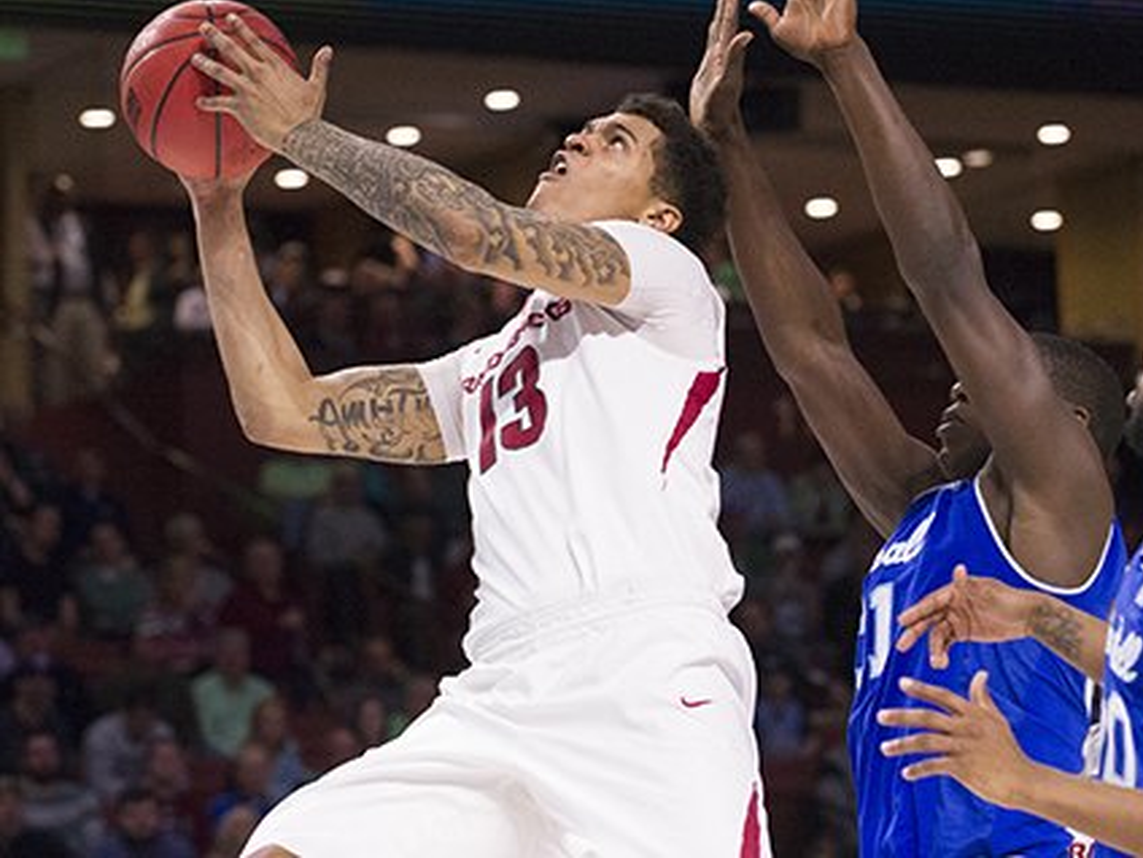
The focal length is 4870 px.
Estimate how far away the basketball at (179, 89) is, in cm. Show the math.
Endpoints: (207, 0), (207, 180)
Real span ≈ 28.2 cm
Apparent span = 180 − 0 = 180 px
Distance from the camera = focal length × real span ÷ apparent span = 4870 × 28.2 ÷ 180 = 763.0 cm
